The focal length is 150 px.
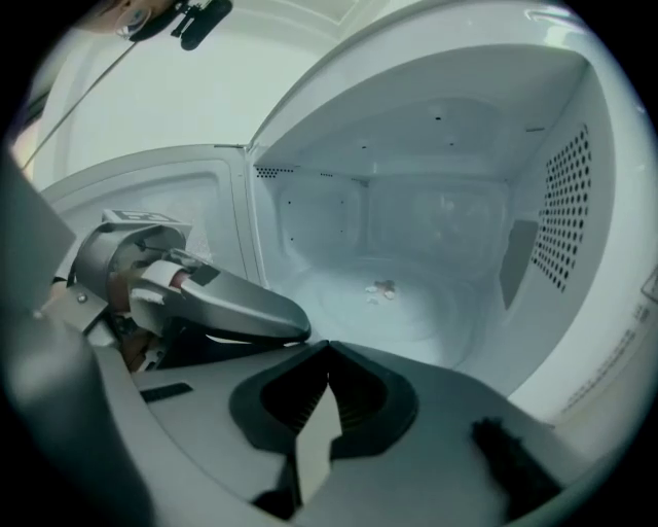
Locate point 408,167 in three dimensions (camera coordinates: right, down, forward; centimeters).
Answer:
(13.5, -16.2, 22.4)

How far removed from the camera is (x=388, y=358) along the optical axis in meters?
0.075

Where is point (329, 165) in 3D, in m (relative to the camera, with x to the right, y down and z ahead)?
(0.000, -0.153, 0.222)

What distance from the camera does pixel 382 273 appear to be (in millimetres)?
267

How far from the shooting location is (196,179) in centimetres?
14.5

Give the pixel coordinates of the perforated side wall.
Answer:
[571,206]

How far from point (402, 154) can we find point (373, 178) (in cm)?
12.2

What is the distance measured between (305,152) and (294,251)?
0.543 feet

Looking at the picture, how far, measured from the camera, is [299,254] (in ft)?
0.932

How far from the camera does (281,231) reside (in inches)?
9.77

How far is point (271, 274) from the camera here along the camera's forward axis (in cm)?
24.3

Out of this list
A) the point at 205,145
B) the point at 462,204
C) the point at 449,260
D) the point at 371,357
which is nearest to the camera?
the point at 371,357

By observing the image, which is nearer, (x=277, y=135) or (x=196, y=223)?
(x=277, y=135)

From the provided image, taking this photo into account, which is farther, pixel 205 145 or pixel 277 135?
pixel 205 145

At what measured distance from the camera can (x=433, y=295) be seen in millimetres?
201

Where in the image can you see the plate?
[432,314]

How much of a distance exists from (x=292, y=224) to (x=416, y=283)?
0.761 ft

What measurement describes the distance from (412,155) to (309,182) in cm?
16.7

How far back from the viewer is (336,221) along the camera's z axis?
329 millimetres
